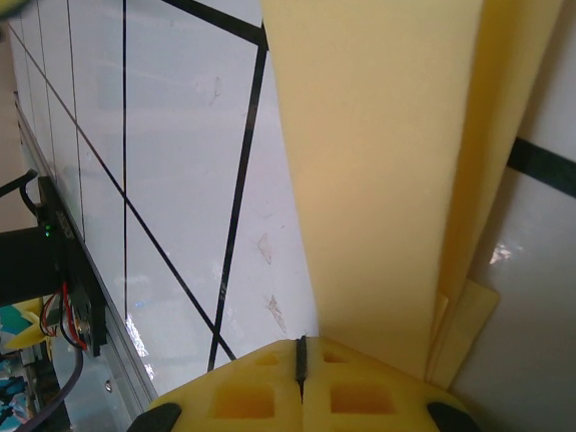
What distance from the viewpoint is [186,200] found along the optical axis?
0.143 m

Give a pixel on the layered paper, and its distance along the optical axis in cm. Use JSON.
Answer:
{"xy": [374, 151], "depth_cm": 6.6}

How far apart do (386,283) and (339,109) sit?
0.105ft

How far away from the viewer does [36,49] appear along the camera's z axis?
34.0 cm

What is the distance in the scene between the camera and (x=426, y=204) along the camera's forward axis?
0.061 metres

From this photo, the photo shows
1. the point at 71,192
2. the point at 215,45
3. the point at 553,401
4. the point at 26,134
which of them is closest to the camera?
the point at 553,401

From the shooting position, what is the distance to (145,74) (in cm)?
15.4

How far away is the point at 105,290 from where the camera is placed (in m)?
0.282

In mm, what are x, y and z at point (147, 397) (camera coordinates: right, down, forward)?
(-85, 110, 239)

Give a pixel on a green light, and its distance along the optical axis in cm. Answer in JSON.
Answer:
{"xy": [47, 233], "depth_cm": 34.3}

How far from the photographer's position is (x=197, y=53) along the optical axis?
0.118 meters

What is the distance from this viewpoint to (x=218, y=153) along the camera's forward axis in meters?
0.119

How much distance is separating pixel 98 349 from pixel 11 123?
405mm

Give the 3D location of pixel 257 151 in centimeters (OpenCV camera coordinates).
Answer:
(-0.8, -1.7, 10.2)

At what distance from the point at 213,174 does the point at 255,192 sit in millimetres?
23

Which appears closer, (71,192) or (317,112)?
(317,112)

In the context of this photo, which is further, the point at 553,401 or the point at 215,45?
the point at 215,45

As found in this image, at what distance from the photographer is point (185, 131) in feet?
0.438

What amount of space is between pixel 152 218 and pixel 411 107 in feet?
0.465
